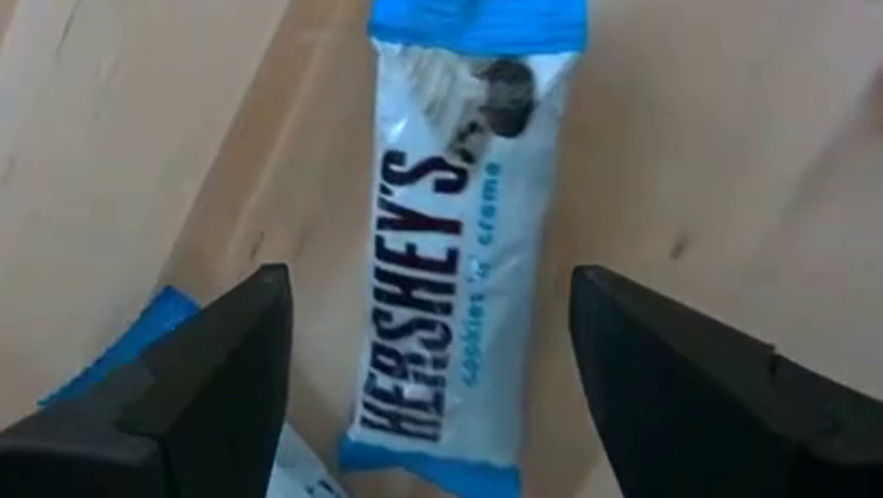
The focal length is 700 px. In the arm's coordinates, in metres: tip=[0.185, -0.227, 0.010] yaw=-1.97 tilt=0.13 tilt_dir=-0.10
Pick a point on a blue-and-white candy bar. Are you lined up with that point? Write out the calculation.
Blue-and-white candy bar: pixel (455, 242)
Going straight down, the gripper lands at: (434, 290)
Gap right in the image ≈ 0.003 m
Gap up in the image ≈ 0.009 m
Image right, in the arm's axes = (cos(yaw), sin(yaw)) = (cos(-1.97), sin(-1.97)) = (-0.389, -0.921)
Image up, in the arm's axes = (-sin(yaw), cos(yaw)) = (0.921, -0.389)
Move = gap right × image right + gap up × image up = 0.003 × (-0.389, -0.921) + 0.009 × (0.921, -0.389) = (0.007, -0.006) m
New position = tip + move = (0.185, -0.227) + (0.007, -0.006) = (0.192, -0.233) m
Length of the move = √(0.007² + (-0.006)²) = 0.009 m
Lined up (within 0.02 m)? 0.009 < 0.02, so yes
